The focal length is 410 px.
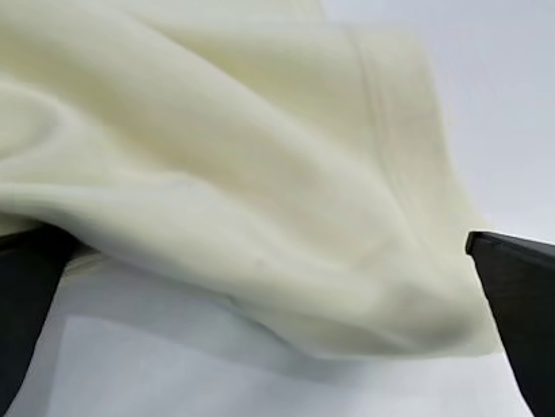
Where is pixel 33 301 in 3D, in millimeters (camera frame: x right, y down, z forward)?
(-45, 17, 75)

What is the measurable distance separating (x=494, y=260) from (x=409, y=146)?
4.4cm

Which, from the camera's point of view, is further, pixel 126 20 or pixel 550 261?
pixel 126 20

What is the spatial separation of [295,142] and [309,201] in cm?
1.6

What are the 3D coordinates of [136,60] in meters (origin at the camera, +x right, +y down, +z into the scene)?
(-0.033, -0.034, 0.096)

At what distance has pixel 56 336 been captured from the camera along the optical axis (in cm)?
9.1

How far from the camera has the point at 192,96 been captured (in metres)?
0.098

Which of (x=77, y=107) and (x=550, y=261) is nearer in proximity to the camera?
(x=550, y=261)

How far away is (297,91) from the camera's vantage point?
11.4 cm

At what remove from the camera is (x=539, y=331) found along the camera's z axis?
0.074 m

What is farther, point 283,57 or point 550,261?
point 283,57

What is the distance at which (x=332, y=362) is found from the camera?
0.310 feet

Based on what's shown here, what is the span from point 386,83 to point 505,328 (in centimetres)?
7.4

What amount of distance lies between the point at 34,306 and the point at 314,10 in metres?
0.114

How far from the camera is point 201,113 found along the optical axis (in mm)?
97

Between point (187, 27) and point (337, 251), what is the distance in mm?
71

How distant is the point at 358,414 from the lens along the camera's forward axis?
0.101 meters

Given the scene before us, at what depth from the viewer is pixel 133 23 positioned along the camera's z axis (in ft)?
0.330

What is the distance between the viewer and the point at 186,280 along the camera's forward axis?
82 millimetres

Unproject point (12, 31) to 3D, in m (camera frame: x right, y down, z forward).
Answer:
(-0.059, -0.040, 0.092)

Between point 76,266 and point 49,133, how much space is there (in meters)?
0.030
